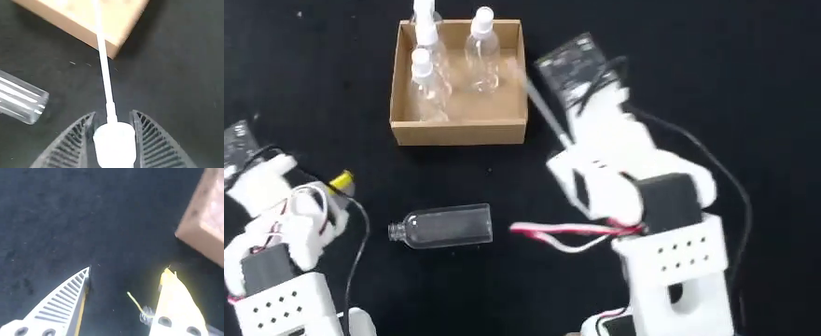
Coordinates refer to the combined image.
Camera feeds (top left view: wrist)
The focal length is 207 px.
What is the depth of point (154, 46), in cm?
29.6
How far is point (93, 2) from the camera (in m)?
0.29
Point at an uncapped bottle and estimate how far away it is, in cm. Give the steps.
Pixel: (9, 96)
Edges: (0, 111), (16, 77)
Span in pixels = √((16 - 0)² + (111 - 77)²) = 38 px
Physical span ≈ 4.3 cm
Depth = focal length × physical span / span in pixels = 207 × 4.3 / 38 = 23.4 cm
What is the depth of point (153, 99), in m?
0.28
